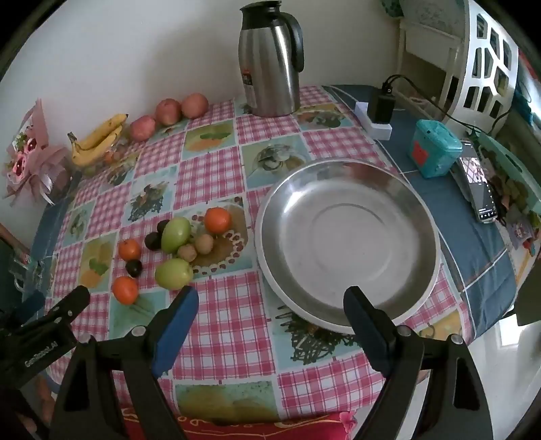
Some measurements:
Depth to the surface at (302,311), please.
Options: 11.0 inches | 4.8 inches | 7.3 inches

7.3 inches

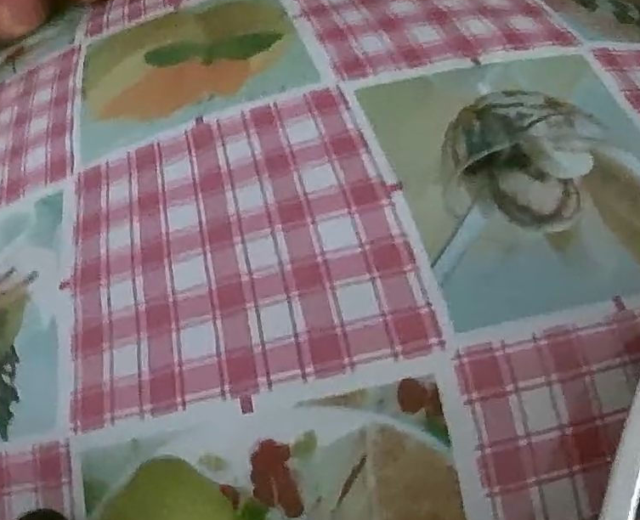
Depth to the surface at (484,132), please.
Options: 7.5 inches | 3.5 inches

7.5 inches

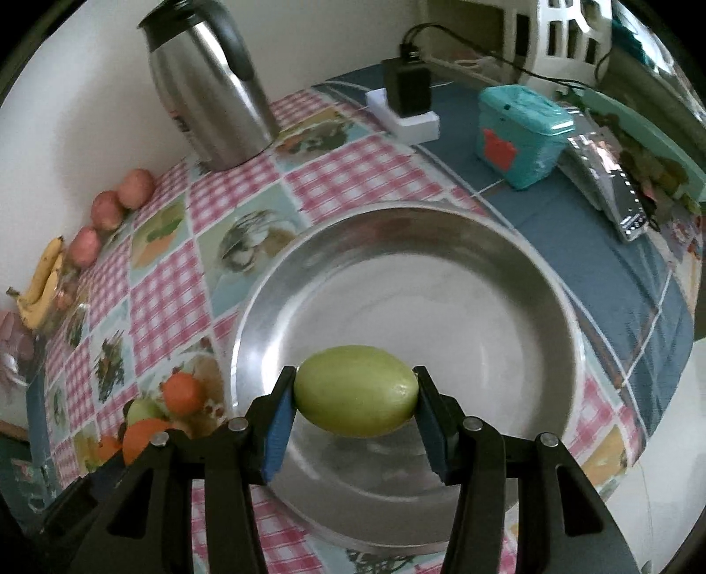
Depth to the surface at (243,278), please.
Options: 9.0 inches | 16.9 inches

9.0 inches

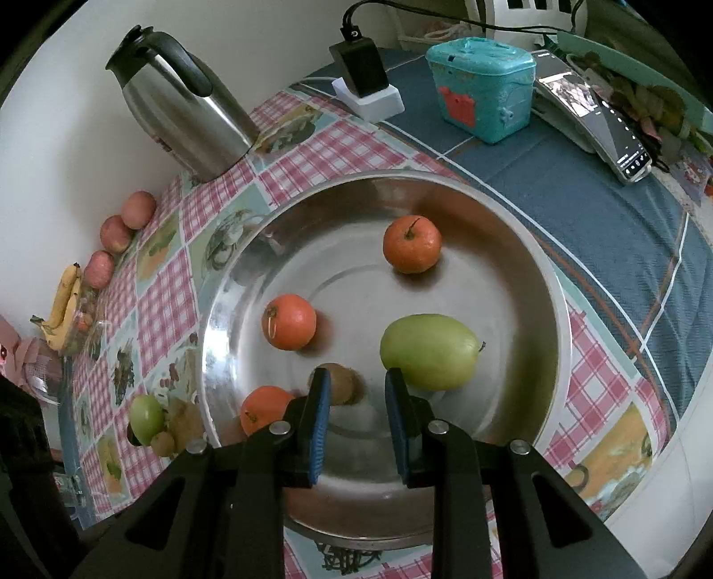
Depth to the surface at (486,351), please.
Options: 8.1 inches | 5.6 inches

5.6 inches

